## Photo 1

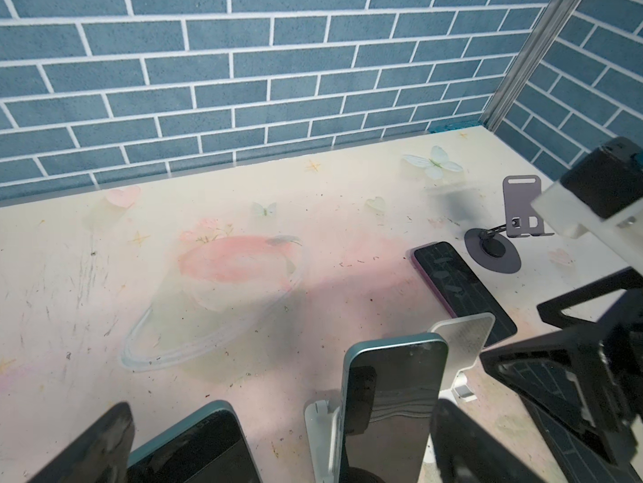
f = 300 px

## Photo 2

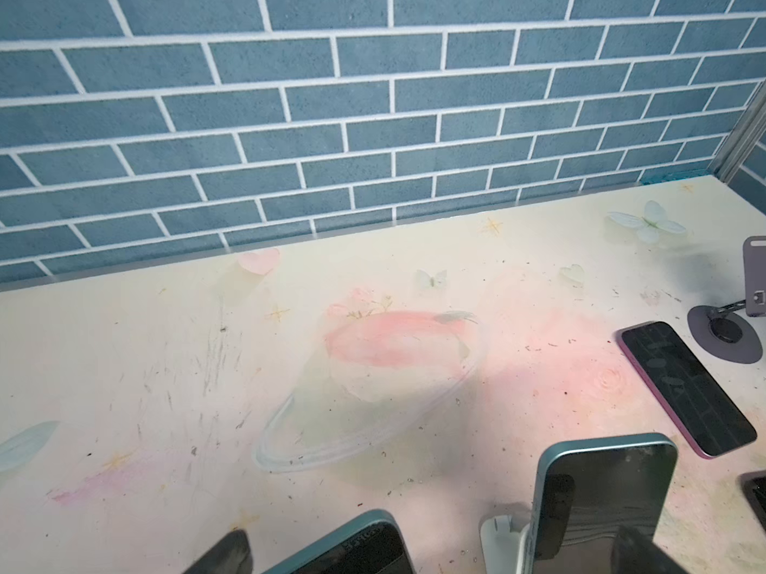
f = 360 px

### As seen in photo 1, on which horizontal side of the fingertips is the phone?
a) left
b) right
b

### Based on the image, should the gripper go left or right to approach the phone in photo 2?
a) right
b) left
a

